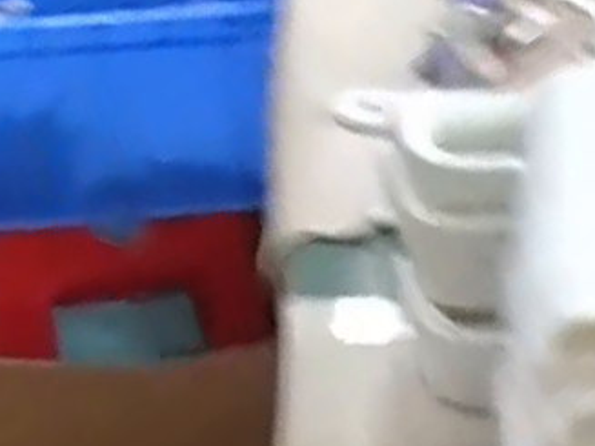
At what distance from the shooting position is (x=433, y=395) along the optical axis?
672 mm

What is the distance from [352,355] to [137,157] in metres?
0.65

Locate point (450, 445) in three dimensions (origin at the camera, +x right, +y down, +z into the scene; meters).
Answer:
(0.076, 0.110, 0.648)

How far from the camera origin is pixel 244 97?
126.8 centimetres

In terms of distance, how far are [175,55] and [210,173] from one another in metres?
0.14

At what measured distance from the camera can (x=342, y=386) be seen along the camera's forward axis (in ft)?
2.28

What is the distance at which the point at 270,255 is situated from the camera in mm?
820

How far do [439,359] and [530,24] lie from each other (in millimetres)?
463

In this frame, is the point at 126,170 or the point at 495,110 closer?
the point at 495,110

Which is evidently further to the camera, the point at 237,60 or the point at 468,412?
the point at 237,60

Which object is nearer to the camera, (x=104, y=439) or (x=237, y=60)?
(x=104, y=439)

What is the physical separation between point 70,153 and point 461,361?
72.2cm

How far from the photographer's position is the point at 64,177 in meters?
1.32

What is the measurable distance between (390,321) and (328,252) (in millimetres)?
60

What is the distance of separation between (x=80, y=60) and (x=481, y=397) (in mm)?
686

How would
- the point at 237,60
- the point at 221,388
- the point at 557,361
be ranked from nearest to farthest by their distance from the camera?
the point at 557,361 → the point at 221,388 → the point at 237,60

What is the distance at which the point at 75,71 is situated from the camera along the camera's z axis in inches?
48.41

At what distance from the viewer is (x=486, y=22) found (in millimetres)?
1058

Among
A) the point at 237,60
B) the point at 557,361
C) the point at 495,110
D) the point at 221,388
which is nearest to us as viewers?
the point at 557,361

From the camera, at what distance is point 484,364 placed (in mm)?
644

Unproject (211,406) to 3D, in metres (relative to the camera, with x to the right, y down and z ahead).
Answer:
(-0.069, 0.149, 1.063)

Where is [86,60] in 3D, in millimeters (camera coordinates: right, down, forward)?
(-198, -152, 1221)

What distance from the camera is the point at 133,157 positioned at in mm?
1309
